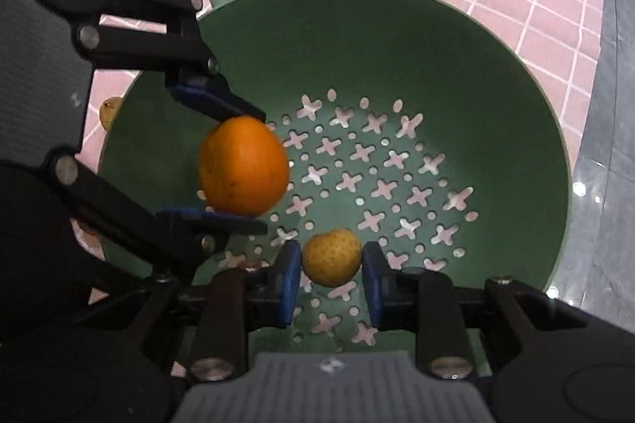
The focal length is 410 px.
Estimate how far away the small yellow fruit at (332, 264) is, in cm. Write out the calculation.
Real size ~ 2.0 cm
Edges: (332, 229), (332, 288)
Apparent size = 288 - 229 = 59 px
Distance from the camera = focal length * real size / apparent size = 410 * 2.0 / 59 = 13.9 cm
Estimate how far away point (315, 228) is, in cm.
22.6
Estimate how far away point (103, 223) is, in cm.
9.8
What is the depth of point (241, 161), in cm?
14.8
